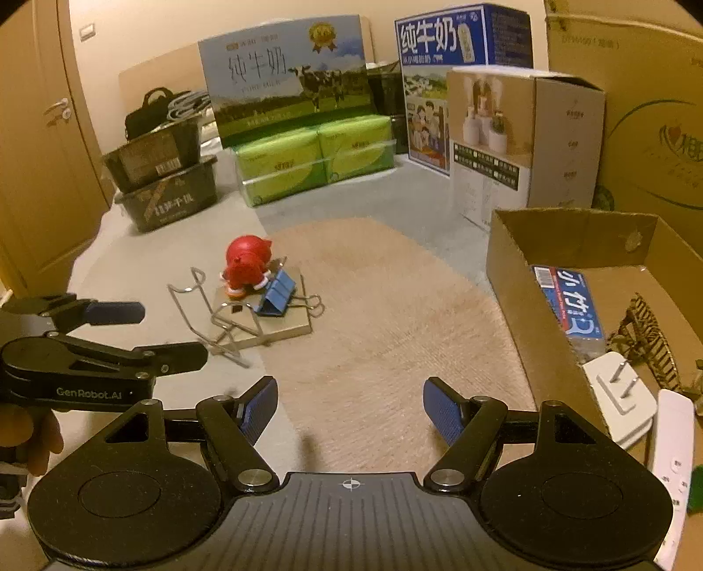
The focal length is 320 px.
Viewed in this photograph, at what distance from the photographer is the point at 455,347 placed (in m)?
0.227

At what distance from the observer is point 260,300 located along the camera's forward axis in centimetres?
28.1

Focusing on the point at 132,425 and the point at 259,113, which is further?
the point at 259,113

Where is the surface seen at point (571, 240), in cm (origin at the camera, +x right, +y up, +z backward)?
(20.7, 5.9, -25.1)

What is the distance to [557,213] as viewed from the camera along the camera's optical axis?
9.31 inches

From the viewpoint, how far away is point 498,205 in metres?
0.306

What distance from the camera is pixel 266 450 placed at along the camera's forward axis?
0.184 m

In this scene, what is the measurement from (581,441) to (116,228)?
78.7 cm

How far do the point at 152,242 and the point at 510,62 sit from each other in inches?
23.20

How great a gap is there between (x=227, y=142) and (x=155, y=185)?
5.56 inches

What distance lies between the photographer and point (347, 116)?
508 millimetres

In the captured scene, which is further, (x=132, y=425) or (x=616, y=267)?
(x=616, y=267)

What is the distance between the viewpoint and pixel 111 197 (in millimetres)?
1337

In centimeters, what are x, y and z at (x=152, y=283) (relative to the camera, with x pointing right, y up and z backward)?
(-24.5, 2.5, -35.9)

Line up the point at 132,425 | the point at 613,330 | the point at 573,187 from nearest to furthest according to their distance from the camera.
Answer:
the point at 132,425 < the point at 613,330 < the point at 573,187

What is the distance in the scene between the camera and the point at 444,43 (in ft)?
1.120

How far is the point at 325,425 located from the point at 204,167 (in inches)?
19.32

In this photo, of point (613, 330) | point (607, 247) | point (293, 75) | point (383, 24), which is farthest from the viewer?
point (383, 24)

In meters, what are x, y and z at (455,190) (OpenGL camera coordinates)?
(0.131, 0.138, -0.371)

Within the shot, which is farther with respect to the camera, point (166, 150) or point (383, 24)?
point (383, 24)

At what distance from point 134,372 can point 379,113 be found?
593mm

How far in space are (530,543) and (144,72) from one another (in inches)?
70.79

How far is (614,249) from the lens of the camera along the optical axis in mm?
249
